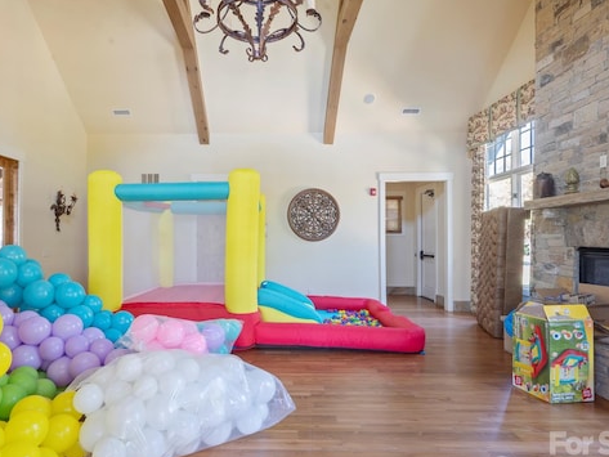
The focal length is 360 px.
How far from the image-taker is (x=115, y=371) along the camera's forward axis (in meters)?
1.74

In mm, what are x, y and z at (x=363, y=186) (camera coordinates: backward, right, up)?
(-5600, 879, 649)

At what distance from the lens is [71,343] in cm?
215

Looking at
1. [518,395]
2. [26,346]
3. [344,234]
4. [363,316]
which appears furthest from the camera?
[344,234]

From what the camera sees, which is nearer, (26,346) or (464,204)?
(26,346)

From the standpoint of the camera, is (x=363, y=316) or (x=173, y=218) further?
(x=363, y=316)

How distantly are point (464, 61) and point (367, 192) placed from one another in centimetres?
206

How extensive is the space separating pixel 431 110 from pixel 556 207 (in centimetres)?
248

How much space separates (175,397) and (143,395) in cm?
15

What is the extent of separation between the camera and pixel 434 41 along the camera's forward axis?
4.54 metres

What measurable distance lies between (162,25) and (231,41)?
818 mm

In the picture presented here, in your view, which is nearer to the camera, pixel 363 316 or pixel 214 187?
pixel 214 187

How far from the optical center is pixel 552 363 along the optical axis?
2.54 metres

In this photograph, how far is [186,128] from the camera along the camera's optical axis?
5308mm

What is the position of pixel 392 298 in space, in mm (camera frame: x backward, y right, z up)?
(-6614, 1543, -1258)

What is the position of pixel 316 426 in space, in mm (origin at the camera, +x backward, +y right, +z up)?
(-2060, 58, -1143)

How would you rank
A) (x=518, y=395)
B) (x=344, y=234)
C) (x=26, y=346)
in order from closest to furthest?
(x=26, y=346) < (x=518, y=395) < (x=344, y=234)

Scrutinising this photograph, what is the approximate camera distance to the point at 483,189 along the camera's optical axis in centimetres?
521

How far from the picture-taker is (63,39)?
4.19 metres

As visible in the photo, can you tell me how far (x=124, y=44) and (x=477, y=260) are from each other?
5453 millimetres

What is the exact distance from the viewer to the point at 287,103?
16.7 ft

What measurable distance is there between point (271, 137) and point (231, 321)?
3.35 meters

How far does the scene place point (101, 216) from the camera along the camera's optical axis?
10.4ft
